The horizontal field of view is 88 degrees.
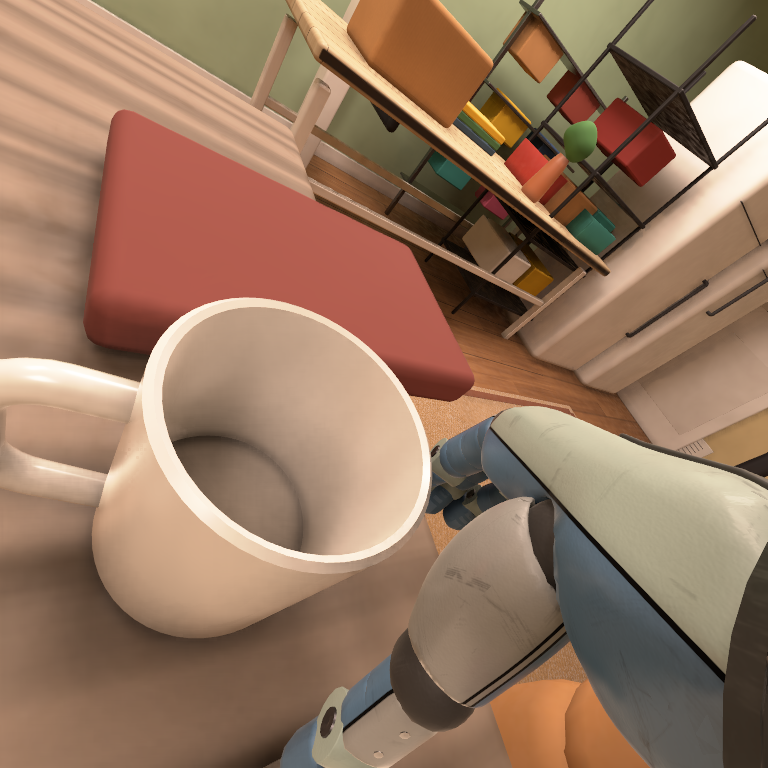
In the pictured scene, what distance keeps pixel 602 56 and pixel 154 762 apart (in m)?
2.779

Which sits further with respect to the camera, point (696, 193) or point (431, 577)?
point (696, 193)

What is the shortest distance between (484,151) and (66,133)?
2.147 m

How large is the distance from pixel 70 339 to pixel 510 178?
2.226 metres

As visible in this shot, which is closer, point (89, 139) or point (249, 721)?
point (249, 721)

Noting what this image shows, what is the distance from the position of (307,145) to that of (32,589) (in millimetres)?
2568

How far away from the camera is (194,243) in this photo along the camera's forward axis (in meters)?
0.212

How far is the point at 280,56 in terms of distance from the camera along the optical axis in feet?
5.327

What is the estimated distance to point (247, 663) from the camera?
148mm

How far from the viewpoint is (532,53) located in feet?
7.127

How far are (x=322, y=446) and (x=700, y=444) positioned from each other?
406.6 cm

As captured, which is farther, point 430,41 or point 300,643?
point 430,41

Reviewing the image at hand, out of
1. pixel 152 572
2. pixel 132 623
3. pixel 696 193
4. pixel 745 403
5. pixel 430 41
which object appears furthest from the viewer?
pixel 745 403

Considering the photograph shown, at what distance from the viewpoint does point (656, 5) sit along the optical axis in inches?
100.09

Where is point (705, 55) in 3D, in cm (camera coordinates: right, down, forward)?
(236.1, -241.2, 291.2)

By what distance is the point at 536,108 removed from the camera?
2870mm

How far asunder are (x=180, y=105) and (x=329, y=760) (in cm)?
47.1

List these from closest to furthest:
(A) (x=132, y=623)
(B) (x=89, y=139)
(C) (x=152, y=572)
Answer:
(C) (x=152, y=572)
(A) (x=132, y=623)
(B) (x=89, y=139)

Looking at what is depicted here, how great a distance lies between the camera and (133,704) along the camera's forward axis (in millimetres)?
124

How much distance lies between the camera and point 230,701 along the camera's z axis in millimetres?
138

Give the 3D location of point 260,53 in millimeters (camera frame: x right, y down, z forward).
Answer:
(-675, -1805, 2166)

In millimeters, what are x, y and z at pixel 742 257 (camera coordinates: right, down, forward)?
(2311, -815, 2556)

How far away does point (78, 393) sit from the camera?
9.2 centimetres
